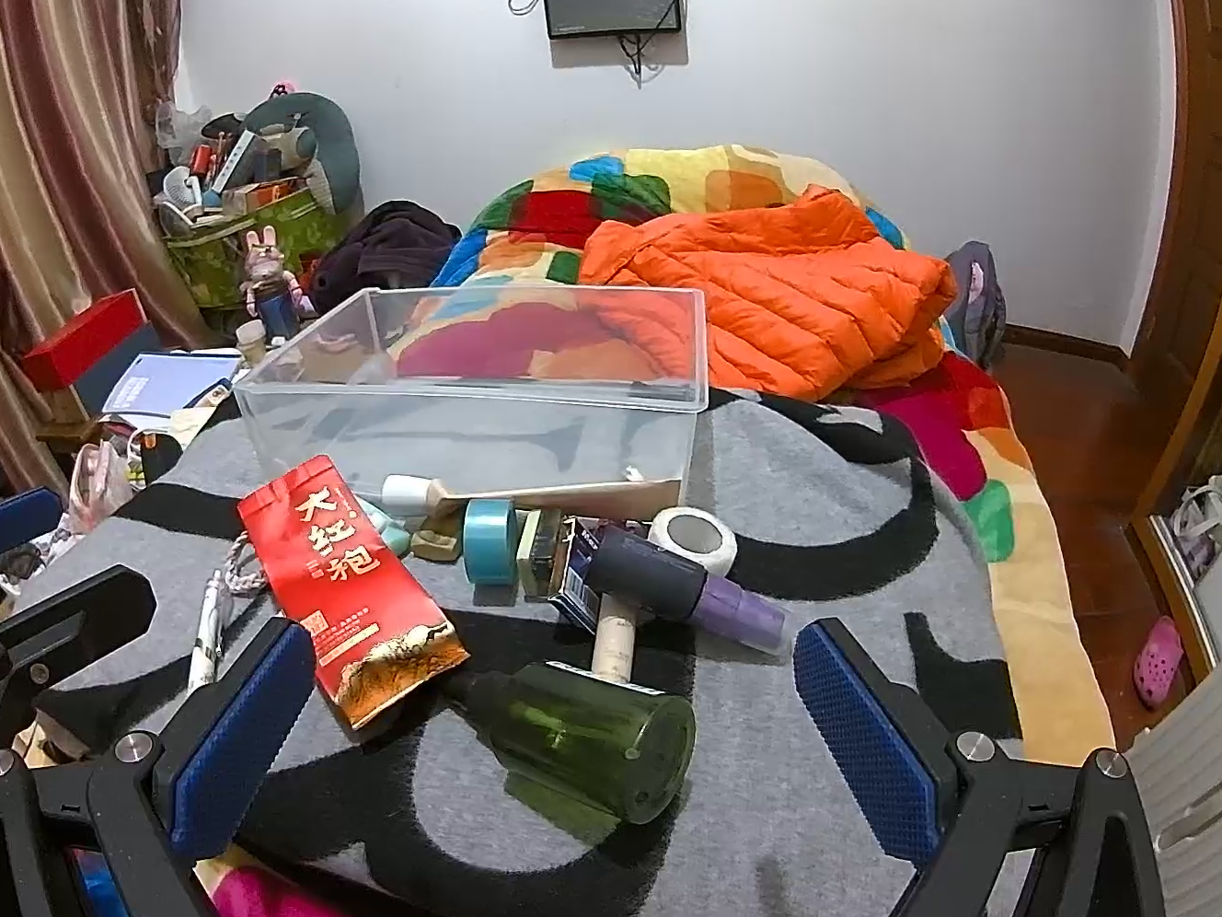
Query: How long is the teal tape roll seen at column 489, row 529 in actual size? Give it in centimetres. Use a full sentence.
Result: The overall length of the teal tape roll seen at column 489, row 529 works out to 3.7 cm.
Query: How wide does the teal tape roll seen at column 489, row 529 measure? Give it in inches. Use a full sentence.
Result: The teal tape roll seen at column 489, row 529 measures 0.9 in across.
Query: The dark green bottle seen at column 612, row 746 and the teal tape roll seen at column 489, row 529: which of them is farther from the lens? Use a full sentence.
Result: Of the dark green bottle seen at column 612, row 746 and the teal tape roll seen at column 489, row 529, the camera is farther from the teal tape roll.
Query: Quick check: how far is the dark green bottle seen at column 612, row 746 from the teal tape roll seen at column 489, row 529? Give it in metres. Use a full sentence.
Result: The straight-line distance between the dark green bottle seen at column 612, row 746 and the teal tape roll seen at column 489, row 529 is 0.119 m.
